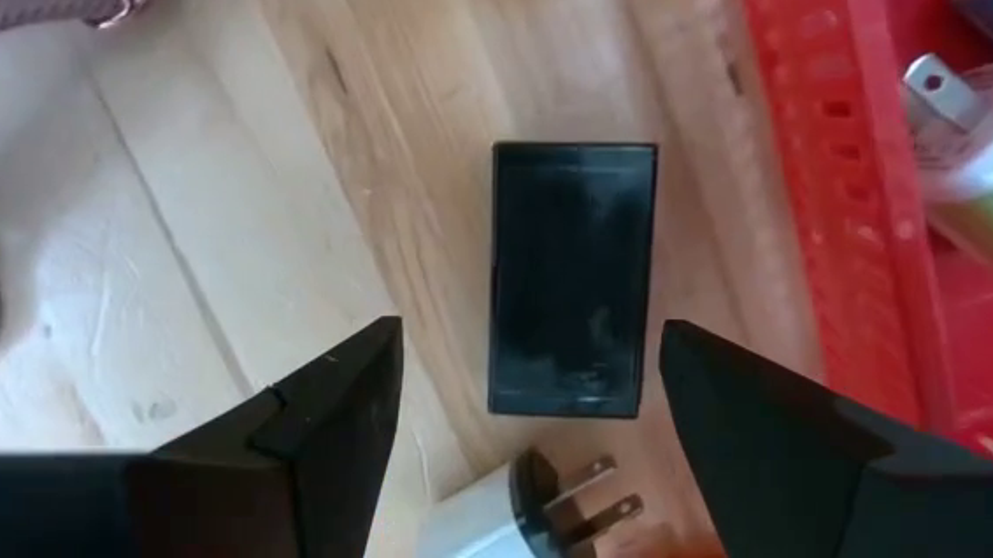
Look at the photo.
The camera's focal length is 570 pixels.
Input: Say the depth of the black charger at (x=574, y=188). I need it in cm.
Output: 11.9 cm
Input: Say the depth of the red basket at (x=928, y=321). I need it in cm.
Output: 8.3 cm
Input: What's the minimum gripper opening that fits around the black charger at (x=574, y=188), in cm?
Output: 3.3 cm
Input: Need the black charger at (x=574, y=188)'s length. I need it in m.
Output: 0.060 m
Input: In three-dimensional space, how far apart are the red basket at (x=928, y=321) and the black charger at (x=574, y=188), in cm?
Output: 6.3 cm
